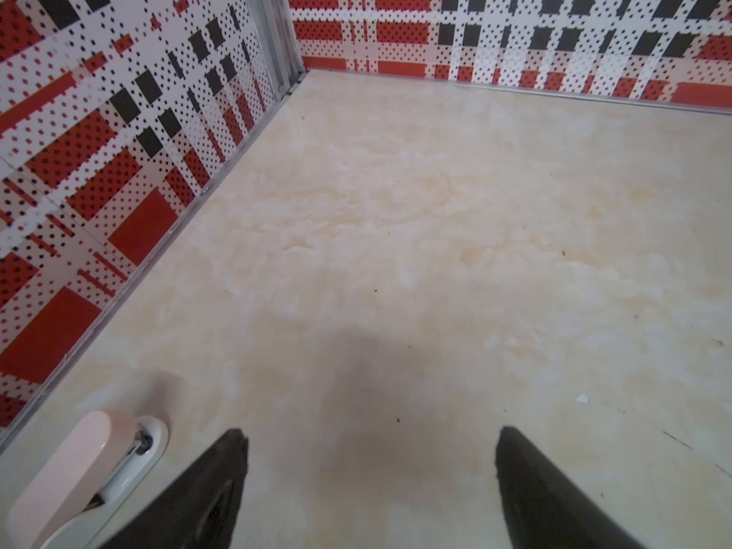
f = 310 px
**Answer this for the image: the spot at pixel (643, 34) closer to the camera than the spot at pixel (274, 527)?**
No

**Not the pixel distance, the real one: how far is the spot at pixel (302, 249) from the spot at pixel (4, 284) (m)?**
0.211 metres

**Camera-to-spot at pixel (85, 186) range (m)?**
0.260 metres

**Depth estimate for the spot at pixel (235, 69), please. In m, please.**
0.385 metres

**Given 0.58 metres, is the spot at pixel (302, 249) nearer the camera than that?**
Yes

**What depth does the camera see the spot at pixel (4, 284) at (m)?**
0.225 metres

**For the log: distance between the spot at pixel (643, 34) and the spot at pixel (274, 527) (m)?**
0.533 metres

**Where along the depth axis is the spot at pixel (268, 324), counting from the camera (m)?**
0.223 metres

